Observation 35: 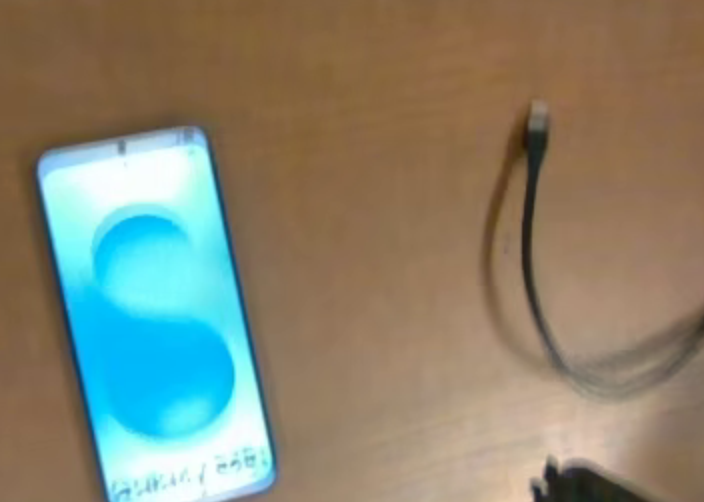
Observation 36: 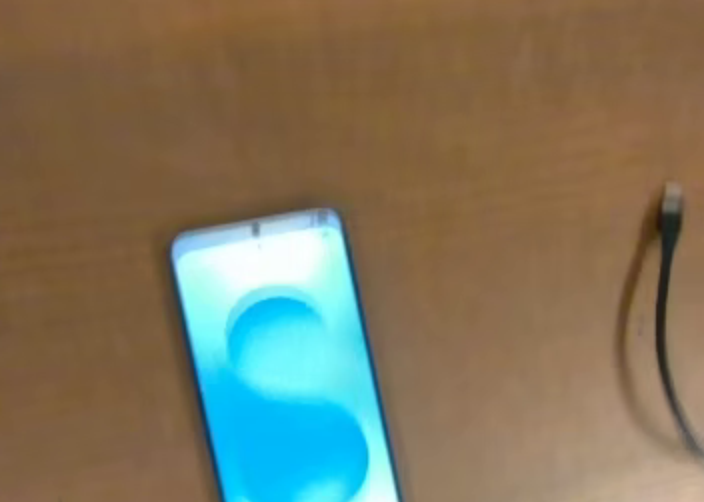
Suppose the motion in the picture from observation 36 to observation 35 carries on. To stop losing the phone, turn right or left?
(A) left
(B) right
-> (A)
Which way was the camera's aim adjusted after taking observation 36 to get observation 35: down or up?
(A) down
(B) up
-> (A)
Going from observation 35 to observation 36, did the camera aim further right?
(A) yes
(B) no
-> (B)
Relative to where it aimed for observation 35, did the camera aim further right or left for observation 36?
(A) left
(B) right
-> (A)
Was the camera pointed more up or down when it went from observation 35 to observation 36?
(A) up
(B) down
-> (A)
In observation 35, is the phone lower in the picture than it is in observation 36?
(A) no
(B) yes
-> (A)
